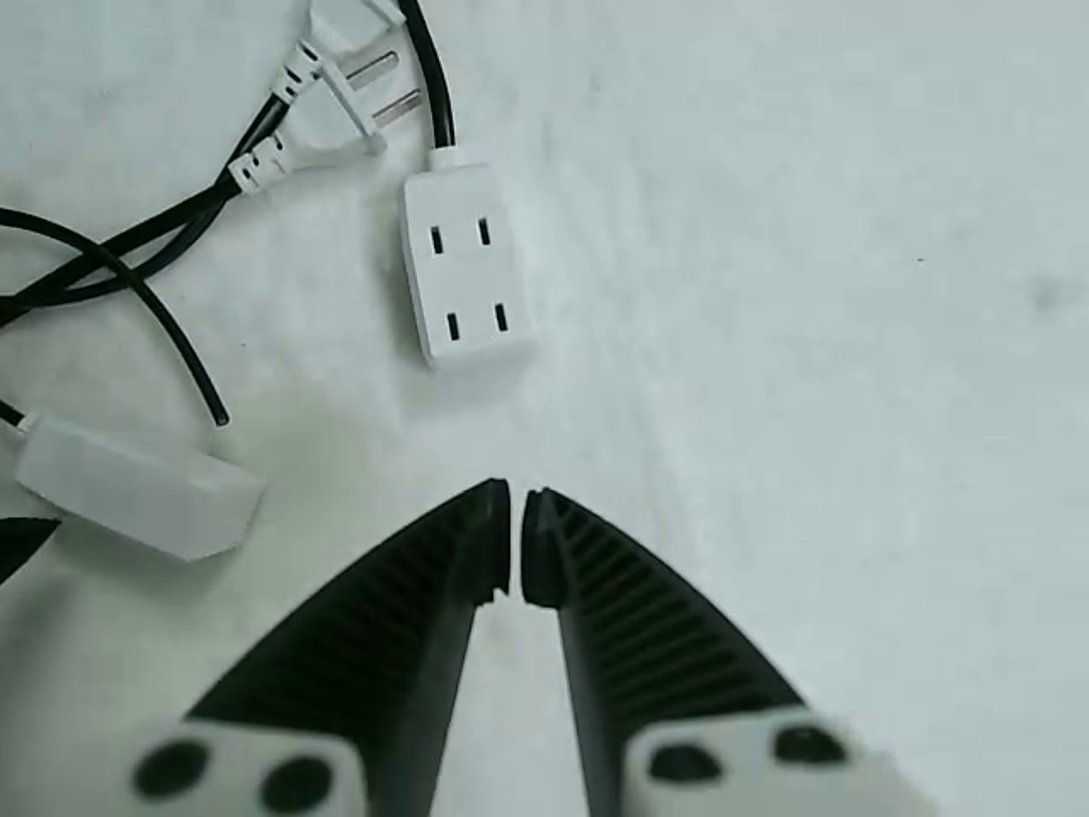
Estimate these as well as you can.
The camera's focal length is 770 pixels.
How much jaw opening does the four-slot outlet require? No need to be exact. Say it as you would aloud.
Three centimetres
How far does the camera sit from the four-slot outlet? No need to be exact. Say it as you would aloud.
Nineteen centimetres
How far is the plain-sided block from where the picture was taken? No need to be exact. Say it as you would aloud.
Nineteen centimetres
